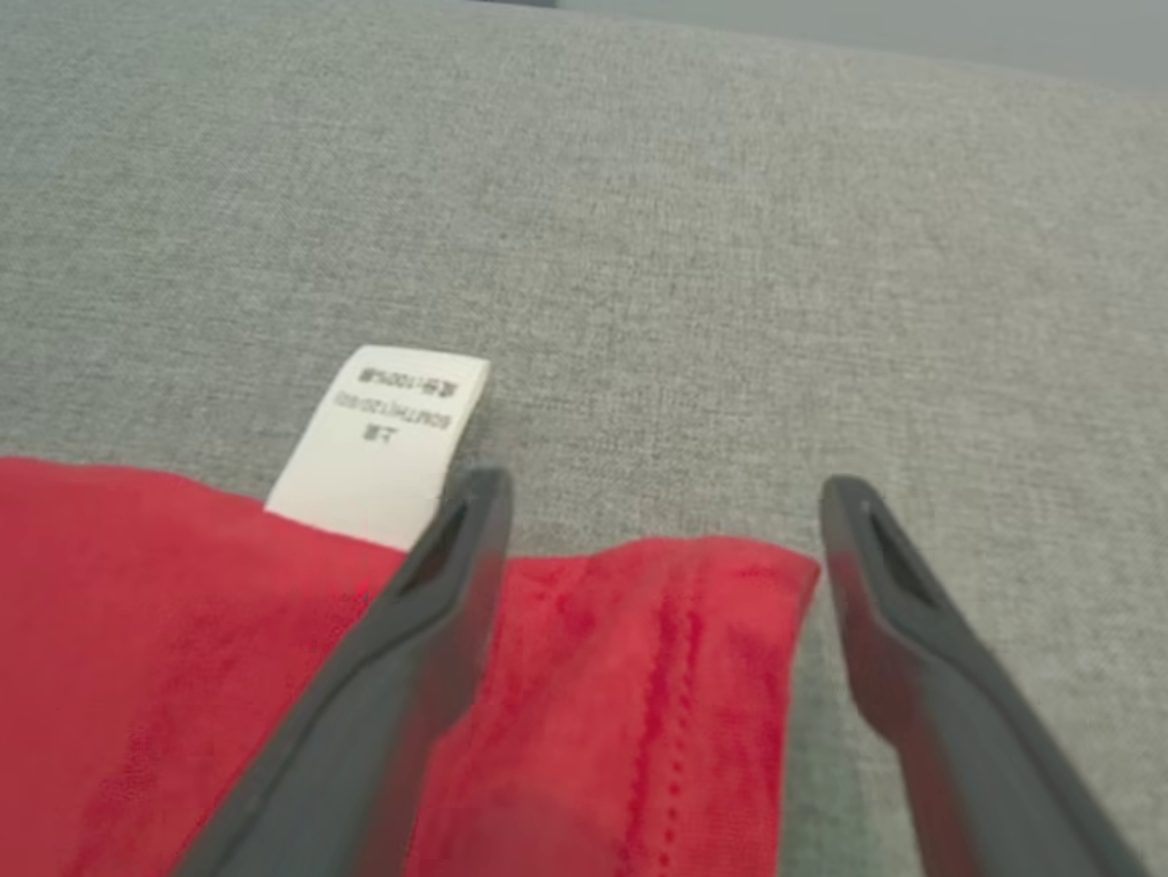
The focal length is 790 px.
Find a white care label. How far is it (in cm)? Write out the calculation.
Position in the image: (380, 444)
Edge pixels: (339, 533), (412, 349)
Apparent size = √((412 - 339)² + (533 - 349)²) = 198 px
Real size ≈ 3.0 cm
Depth = focal length · real size / apparent size = 790 · 3.0 / 198 = 12.0 cm
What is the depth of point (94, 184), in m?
0.158
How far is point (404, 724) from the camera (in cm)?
7.1
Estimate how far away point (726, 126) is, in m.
0.190
